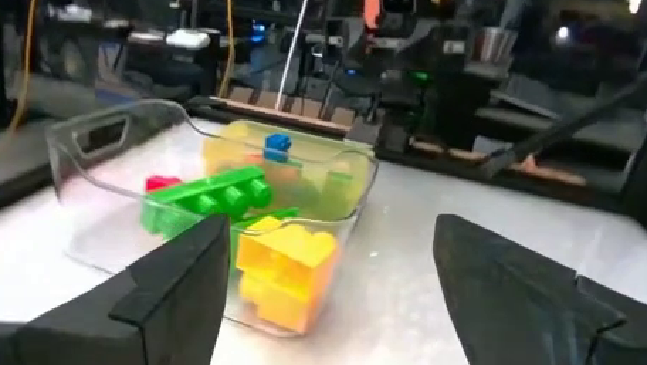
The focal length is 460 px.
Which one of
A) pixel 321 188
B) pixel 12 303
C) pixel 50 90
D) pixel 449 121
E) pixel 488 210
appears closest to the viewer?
pixel 12 303

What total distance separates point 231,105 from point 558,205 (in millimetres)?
586

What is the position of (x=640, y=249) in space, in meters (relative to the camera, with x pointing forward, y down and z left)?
(0.614, 0.082, -0.394)

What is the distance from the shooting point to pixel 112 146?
1.438 feet

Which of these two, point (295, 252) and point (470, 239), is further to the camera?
point (295, 252)

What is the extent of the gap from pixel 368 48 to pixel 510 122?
58.6 cm

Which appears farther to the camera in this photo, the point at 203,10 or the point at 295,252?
the point at 203,10

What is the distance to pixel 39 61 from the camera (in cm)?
358.0

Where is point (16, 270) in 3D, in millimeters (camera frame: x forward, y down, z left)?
(354, 72, 250)

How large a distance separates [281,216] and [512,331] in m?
0.348

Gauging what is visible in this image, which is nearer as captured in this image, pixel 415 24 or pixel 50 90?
pixel 415 24

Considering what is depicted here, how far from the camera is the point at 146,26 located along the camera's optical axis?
235.6cm

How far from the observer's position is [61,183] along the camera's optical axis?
0.365 meters

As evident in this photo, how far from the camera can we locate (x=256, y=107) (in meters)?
0.923

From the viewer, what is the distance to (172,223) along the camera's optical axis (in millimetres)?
351

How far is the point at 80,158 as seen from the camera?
1.291ft

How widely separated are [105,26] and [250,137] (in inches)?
79.92

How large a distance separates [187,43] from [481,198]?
1.844m

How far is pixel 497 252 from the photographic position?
0.087m

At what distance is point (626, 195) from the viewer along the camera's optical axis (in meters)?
0.751

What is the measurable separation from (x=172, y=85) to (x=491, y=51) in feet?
9.348

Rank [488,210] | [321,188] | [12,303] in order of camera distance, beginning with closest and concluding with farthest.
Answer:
[12,303] → [321,188] → [488,210]

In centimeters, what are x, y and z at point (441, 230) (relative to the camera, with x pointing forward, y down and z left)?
(10.7, 1.1, -2.6)
